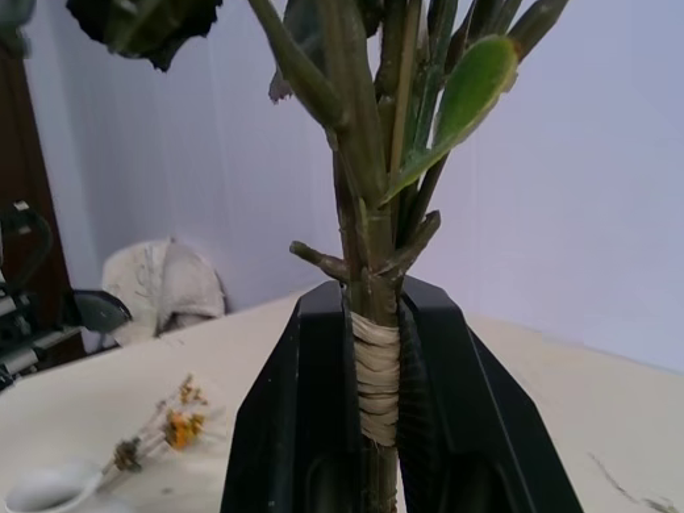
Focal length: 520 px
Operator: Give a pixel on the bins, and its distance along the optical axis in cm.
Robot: no bins in view
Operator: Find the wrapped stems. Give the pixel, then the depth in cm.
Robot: (374, 382), 8.0 cm
